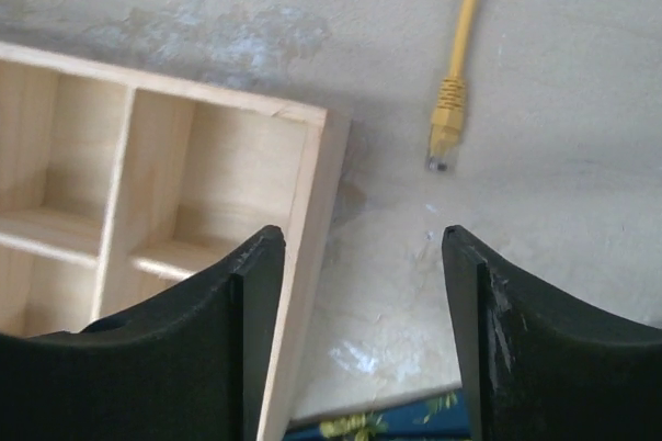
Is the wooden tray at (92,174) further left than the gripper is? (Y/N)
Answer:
Y.
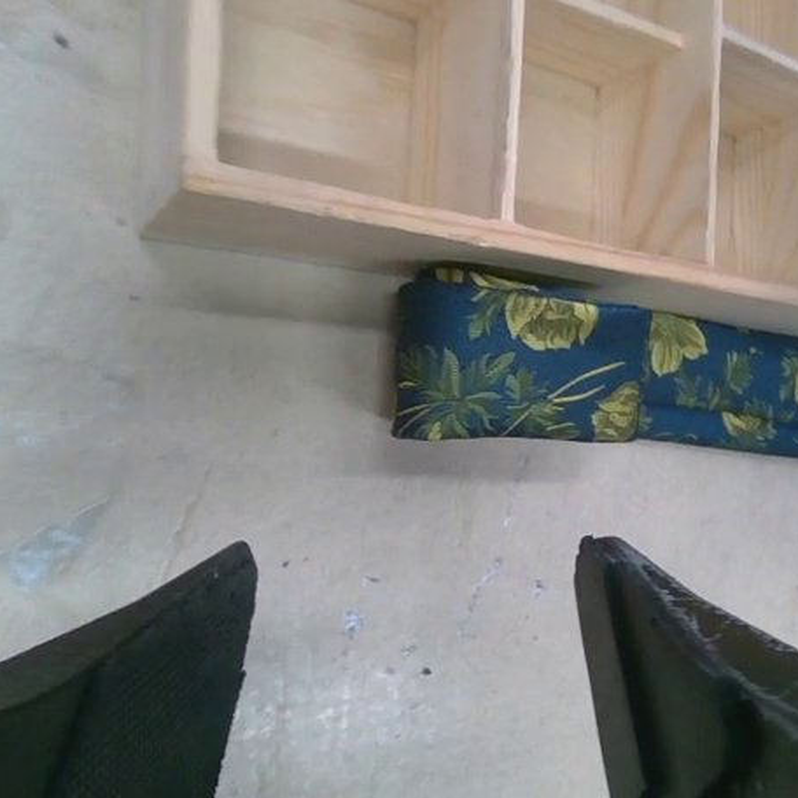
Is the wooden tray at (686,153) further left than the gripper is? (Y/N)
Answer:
N.
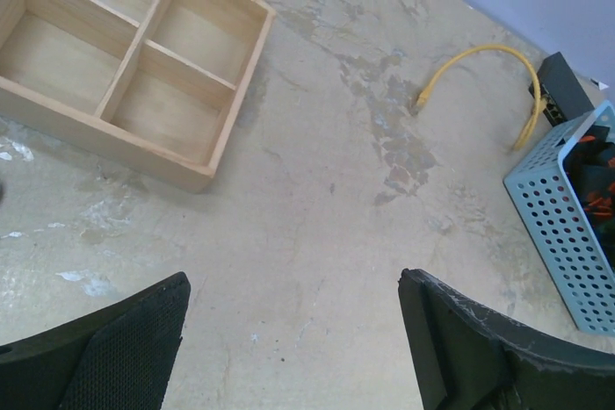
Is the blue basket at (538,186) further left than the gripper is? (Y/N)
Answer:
N.
